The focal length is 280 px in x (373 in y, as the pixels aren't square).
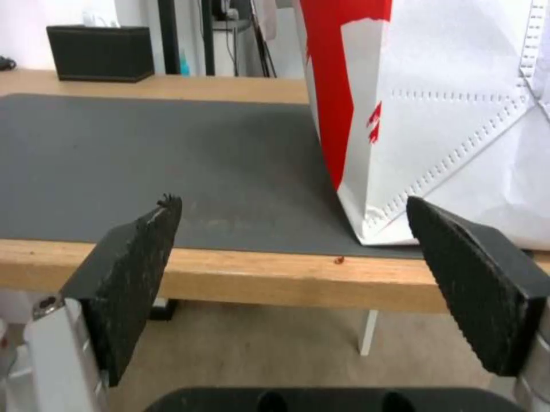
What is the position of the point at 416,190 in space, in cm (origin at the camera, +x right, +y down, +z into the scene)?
(11.9, -0.8, 23.7)

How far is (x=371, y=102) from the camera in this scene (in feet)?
0.722

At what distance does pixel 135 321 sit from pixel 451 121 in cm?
23.5

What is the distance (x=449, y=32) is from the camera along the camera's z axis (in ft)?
0.650

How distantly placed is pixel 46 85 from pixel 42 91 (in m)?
0.060

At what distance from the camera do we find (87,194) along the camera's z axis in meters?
0.314

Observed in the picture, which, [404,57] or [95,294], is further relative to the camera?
[404,57]

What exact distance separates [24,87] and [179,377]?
797mm

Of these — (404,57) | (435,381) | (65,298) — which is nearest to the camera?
(65,298)

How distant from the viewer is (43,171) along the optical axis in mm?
347

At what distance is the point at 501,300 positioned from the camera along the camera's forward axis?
7.9 cm

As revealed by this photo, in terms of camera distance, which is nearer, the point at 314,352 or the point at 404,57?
the point at 404,57

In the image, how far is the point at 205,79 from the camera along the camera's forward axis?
764mm

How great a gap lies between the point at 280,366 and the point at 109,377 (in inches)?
40.81

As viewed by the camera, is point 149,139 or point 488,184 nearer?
point 488,184

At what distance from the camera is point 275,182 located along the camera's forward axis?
344 mm

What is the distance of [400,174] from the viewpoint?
23.5 cm

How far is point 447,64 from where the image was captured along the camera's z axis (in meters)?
0.204

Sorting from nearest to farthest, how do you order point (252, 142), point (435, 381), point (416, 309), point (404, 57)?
point (404, 57) < point (416, 309) < point (252, 142) < point (435, 381)

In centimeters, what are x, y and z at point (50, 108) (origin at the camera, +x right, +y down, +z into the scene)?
(-43.2, -13.7, 52.5)

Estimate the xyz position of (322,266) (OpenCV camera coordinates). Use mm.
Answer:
(41, 42, 249)

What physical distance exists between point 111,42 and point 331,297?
0.719m

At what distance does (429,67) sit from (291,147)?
0.229 m
